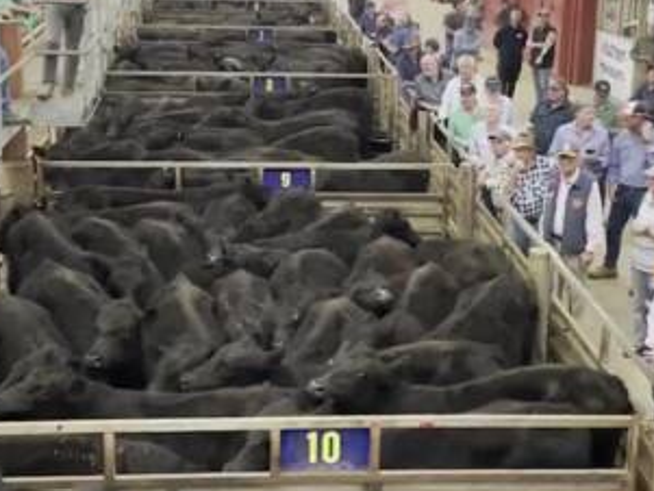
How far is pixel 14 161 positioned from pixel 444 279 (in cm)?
390

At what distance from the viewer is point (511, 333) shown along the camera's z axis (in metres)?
7.64

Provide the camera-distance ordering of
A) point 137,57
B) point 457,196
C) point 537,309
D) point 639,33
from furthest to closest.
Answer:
point 639,33
point 137,57
point 457,196
point 537,309

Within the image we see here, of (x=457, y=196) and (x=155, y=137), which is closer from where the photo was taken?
(x=457, y=196)

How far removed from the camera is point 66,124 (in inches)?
441

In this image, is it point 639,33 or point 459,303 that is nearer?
point 459,303

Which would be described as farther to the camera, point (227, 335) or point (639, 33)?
point (639, 33)

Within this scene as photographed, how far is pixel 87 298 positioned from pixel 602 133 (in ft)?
15.9

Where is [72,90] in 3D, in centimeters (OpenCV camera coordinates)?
(-230, -141, 1139)

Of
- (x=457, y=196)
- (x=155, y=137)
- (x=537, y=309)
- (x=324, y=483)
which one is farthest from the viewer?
(x=155, y=137)

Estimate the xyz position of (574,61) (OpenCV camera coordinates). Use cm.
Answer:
(462, -343, 2349)

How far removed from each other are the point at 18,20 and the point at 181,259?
2.43 metres

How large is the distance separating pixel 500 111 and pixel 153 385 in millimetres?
4739

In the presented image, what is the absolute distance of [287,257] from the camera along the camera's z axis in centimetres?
895

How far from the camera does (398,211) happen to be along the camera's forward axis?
1044cm

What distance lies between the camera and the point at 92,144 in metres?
11.7

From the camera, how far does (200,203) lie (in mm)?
10360

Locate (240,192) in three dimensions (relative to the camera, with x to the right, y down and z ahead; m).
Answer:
(-0.71, -0.44, 10.34)

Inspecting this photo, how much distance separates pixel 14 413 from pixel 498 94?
6009 millimetres

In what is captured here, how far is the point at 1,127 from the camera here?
9.23m

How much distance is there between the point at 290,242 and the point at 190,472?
3770mm

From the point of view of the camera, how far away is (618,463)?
6.27 metres

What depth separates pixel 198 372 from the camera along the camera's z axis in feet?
23.1
